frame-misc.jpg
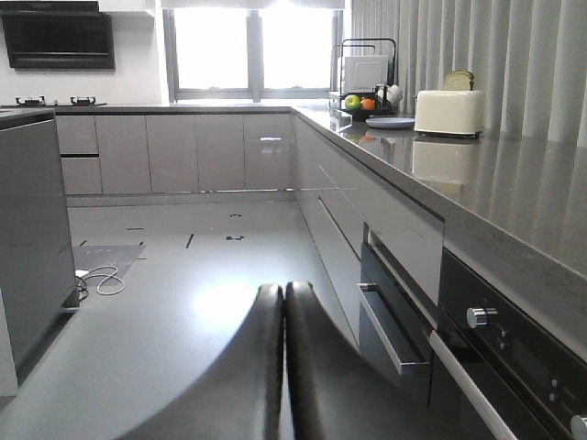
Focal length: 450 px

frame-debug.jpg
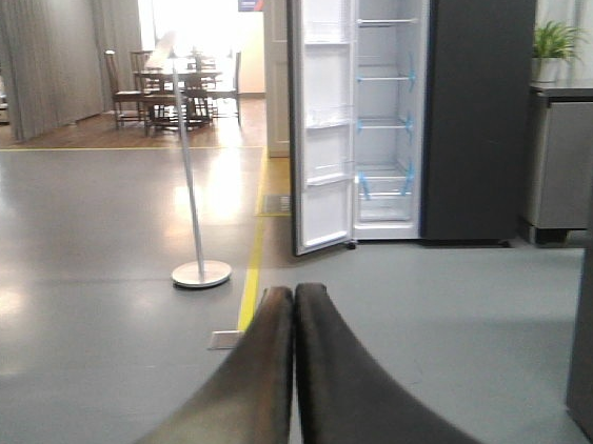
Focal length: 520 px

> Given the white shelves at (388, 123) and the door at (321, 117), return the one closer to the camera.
the door
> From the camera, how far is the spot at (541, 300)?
2.18 meters
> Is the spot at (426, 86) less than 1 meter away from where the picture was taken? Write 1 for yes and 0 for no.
0
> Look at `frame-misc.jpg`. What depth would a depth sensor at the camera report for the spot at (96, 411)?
1.46 meters
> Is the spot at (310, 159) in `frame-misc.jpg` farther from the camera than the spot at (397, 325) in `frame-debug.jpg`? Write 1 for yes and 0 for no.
1
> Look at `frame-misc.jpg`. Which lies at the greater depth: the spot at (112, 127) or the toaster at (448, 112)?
the spot at (112, 127)
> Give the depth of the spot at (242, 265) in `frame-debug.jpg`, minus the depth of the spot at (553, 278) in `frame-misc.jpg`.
2.04 meters
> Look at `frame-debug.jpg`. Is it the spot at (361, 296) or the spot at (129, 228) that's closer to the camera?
the spot at (361, 296)
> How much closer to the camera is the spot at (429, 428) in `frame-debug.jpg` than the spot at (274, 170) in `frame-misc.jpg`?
3.94 meters
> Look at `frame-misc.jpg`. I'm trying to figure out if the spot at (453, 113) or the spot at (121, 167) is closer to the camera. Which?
the spot at (453, 113)
